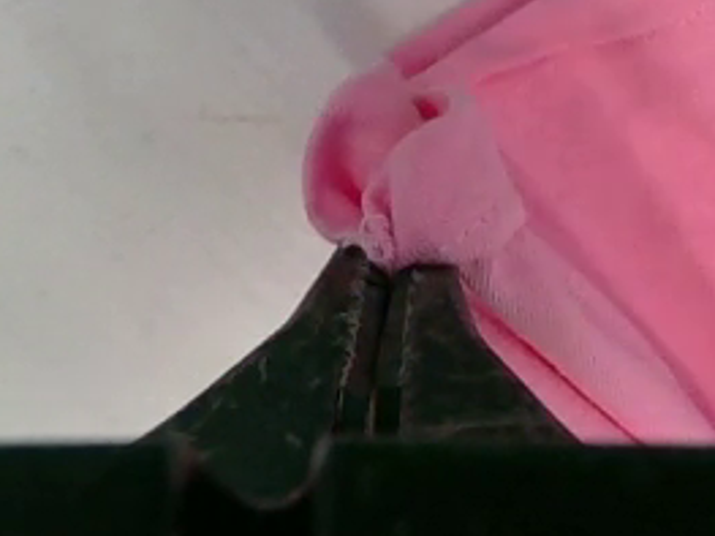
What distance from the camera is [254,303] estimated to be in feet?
0.738

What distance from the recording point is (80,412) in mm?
239

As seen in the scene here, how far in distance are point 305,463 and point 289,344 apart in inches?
1.14

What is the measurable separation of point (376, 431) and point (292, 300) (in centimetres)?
13.8

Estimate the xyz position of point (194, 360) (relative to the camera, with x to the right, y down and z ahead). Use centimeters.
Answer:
(-3.4, 1.9, 23.1)

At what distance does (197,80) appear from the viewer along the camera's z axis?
0.207 metres

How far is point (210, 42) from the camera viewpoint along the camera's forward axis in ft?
0.669

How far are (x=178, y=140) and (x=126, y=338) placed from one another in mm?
46

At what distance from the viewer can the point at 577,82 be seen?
0.192 metres

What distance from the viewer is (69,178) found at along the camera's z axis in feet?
0.715

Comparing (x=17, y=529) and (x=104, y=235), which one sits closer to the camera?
(x=17, y=529)

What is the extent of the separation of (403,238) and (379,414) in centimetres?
5.4

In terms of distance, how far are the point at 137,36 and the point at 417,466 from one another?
18.3cm

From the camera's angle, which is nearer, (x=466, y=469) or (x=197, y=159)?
(x=466, y=469)

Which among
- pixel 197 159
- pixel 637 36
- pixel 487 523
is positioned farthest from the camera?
pixel 197 159

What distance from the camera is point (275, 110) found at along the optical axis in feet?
0.683

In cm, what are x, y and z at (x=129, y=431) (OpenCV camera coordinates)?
(-4.9, 3.5, 24.0)

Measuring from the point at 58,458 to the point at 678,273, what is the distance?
17.8 centimetres

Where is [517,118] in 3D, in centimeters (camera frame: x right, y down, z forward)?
(3.0, -2.8, 19.5)

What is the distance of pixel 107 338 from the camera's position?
0.231m

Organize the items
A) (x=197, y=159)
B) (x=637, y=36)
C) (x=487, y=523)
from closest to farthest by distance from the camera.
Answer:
(x=487, y=523) → (x=637, y=36) → (x=197, y=159)

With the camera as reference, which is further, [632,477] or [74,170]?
[74,170]

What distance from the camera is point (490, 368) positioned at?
99 millimetres
